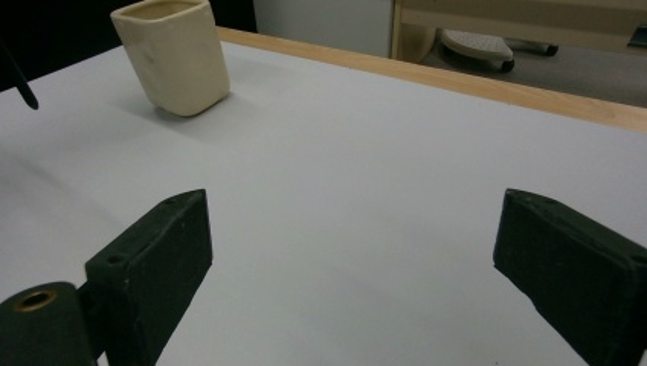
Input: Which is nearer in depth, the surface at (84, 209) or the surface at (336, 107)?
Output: surface at (84, 209)
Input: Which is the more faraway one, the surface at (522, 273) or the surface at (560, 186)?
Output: surface at (560, 186)
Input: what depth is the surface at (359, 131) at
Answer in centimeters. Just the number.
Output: 33.9
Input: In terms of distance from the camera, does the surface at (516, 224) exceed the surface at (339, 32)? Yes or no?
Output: no
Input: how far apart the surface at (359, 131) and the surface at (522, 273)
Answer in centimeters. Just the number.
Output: 26.3
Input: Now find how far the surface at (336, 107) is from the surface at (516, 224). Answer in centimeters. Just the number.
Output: 30.6
